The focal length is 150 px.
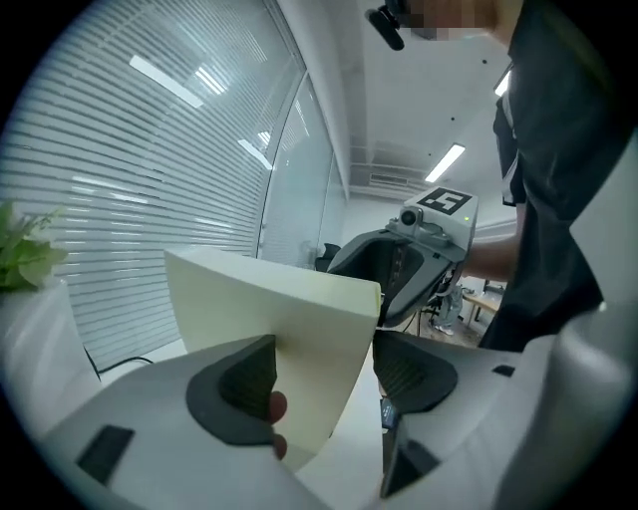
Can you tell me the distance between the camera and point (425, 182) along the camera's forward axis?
10.037ft

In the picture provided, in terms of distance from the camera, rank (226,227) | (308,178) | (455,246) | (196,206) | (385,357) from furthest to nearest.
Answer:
1. (308,178)
2. (226,227)
3. (196,206)
4. (455,246)
5. (385,357)

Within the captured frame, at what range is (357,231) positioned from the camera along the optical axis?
3.81 m

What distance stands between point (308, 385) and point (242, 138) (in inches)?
30.05

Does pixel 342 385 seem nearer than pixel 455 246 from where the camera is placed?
Yes

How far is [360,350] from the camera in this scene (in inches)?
3.02

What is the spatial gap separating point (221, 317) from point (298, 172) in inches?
44.46

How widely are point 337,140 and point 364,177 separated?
81.15 inches

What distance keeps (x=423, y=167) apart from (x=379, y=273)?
3936 mm

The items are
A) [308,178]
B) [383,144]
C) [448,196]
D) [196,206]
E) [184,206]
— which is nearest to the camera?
[448,196]

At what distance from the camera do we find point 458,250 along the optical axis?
0.12 m

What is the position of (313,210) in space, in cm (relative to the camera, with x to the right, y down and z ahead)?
(-7.4, -46.5, 147.2)

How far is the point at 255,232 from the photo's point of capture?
706 millimetres

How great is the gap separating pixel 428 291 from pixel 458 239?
0.270 ft

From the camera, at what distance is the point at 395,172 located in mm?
3079

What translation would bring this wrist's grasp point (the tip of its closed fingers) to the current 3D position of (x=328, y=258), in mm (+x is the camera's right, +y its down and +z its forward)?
(78, -34, 1593)

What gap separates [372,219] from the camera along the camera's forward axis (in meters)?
3.75

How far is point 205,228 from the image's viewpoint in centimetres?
43.6

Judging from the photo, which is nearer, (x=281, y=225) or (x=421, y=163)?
(x=281, y=225)

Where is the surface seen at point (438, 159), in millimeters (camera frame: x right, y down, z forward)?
(2407, -1998, 2306)

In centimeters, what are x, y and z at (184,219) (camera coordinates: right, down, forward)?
(-40.8, -11.2, 35.5)

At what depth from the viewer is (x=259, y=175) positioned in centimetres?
64.2

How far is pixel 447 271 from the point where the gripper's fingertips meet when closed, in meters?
0.12

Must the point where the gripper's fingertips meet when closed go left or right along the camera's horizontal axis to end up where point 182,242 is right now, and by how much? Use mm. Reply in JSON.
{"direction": "left", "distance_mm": 425}

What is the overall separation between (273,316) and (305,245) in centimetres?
134.8

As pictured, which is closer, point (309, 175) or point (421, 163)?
point (309, 175)

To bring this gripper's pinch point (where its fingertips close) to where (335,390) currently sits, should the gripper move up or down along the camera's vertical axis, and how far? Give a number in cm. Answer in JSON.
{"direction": "down", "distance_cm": 3.7}
